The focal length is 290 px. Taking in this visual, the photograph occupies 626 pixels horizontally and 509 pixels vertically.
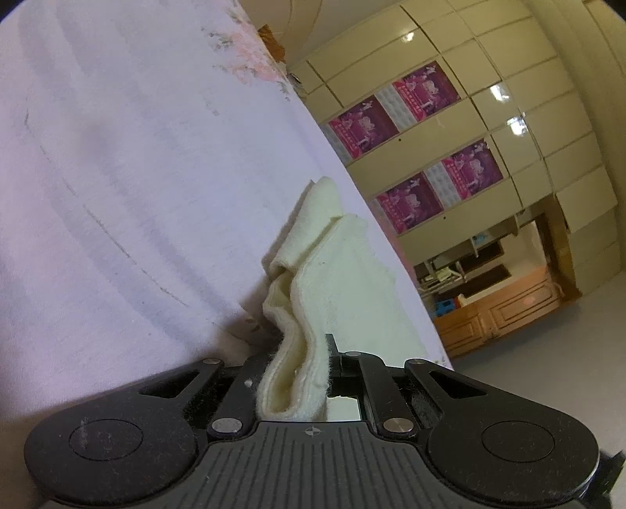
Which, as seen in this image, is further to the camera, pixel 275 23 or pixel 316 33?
pixel 316 33

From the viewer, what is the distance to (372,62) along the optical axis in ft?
6.157

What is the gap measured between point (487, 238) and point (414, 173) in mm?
1131

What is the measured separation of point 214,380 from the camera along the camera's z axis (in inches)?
3.40

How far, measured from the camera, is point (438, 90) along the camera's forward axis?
186.7cm

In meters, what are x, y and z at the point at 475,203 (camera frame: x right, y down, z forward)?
(1.417, -0.581, 2.222)

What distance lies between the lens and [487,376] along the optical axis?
2508mm

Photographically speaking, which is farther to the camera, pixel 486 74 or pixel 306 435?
pixel 486 74

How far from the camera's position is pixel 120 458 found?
43mm

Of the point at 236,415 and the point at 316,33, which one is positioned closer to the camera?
the point at 236,415

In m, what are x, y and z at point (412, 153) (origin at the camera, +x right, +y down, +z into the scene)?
(0.814, -0.958, 2.161)

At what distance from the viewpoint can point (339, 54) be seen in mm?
1896

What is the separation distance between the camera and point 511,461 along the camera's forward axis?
41mm

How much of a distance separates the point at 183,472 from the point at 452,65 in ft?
8.705

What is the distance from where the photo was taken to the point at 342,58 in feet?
6.251

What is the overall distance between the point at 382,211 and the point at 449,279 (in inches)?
106.52

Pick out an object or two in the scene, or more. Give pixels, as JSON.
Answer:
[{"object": "garment", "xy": [337, 281]}, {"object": "pale lilac sheet", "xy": [117, 195]}]

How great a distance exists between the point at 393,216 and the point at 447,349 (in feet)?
5.471
